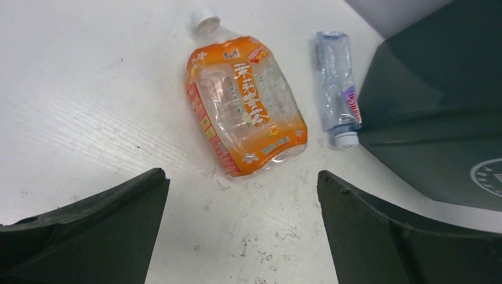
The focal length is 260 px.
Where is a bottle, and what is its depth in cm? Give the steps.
Position in the image: (244, 106)
Edges: (192, 107), (279, 68)
Size in pixels = sqrt((279 - 192)^2 + (107 - 68)^2) = 95 px
True size: about 10.8 cm
Distance = focal length * true size / size in pixels = 260 * 10.8 / 95 = 29.6 cm
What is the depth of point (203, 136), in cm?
31.3
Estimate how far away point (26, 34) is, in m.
0.246
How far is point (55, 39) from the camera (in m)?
0.256
